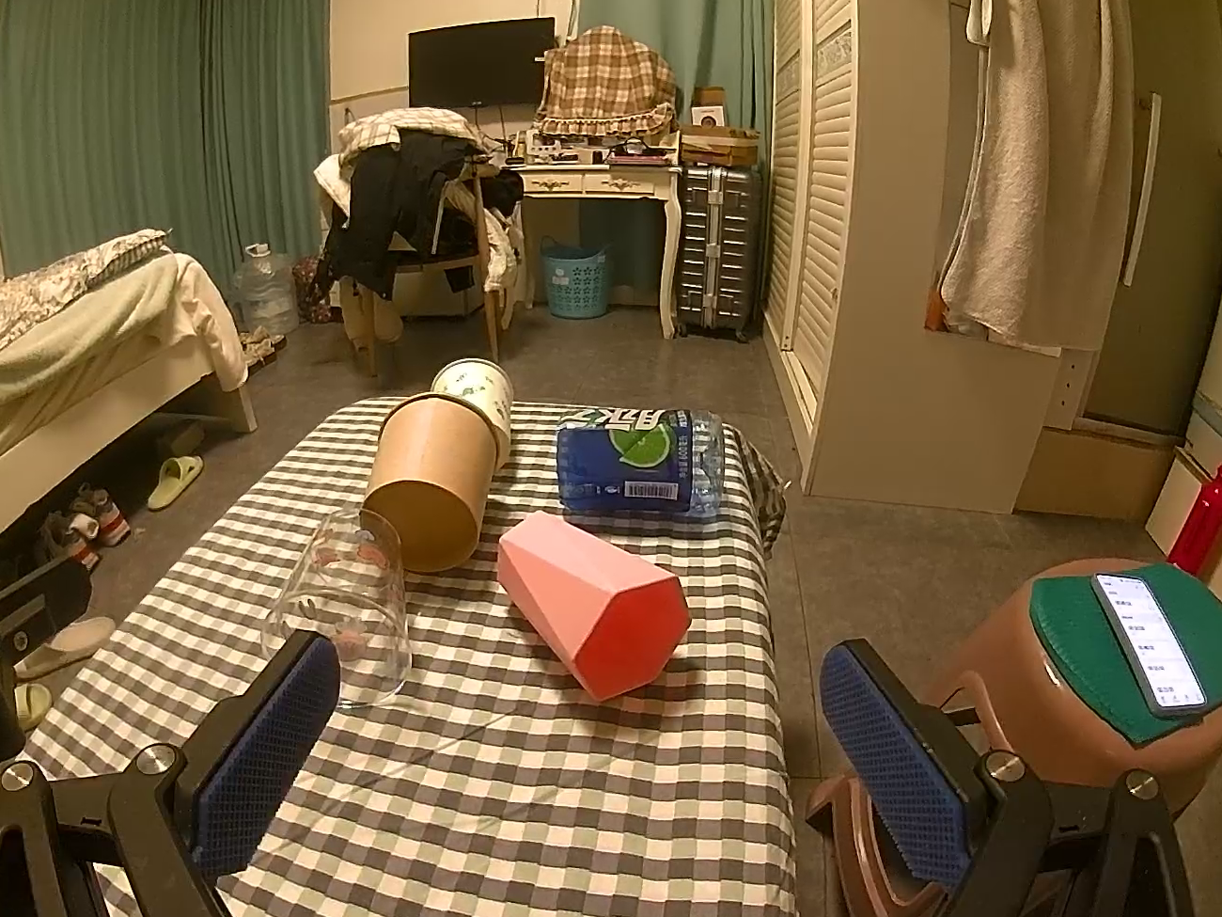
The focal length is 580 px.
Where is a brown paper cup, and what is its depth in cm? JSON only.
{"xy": [433, 461], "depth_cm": 33.4}
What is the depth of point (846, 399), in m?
1.21
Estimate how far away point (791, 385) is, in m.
1.69
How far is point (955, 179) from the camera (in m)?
0.90
